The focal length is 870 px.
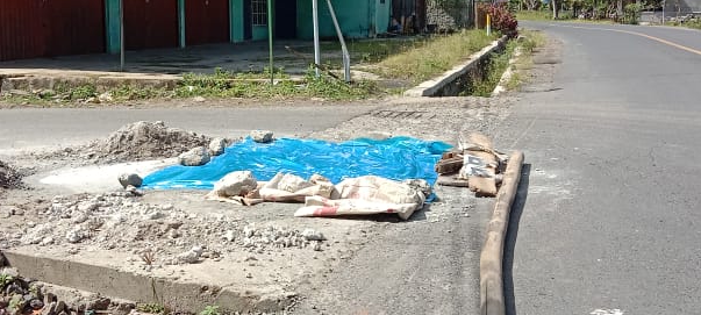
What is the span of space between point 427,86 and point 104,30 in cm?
921

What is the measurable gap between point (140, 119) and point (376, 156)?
175 inches

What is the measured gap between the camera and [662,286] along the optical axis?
4726 mm

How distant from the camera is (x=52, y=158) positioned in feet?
26.3

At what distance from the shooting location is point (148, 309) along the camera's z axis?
472cm

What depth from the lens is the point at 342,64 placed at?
1808 cm

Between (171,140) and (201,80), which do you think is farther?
(201,80)

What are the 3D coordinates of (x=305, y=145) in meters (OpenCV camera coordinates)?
(-0.44, -0.11, 8.50)

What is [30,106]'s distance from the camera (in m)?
12.8

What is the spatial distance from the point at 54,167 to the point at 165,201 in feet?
5.88

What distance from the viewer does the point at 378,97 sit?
13.6 m

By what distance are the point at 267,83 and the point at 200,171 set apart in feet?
22.9

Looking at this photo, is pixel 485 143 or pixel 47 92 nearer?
pixel 485 143

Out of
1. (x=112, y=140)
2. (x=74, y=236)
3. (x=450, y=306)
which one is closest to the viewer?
(x=450, y=306)

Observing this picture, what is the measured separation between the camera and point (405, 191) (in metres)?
6.31

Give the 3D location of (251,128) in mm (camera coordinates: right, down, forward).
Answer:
(-1177, -346, 10328)

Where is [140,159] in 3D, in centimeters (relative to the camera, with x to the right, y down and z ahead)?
(-193, 2, 786)

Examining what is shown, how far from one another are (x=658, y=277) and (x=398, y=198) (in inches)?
75.1

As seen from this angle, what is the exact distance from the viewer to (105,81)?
45.4 ft

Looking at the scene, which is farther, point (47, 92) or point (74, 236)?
point (47, 92)

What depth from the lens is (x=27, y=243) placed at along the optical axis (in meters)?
5.33

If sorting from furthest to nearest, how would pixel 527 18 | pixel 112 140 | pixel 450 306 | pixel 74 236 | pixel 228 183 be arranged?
pixel 527 18 → pixel 112 140 → pixel 228 183 → pixel 74 236 → pixel 450 306

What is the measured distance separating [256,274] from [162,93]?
30.8 ft
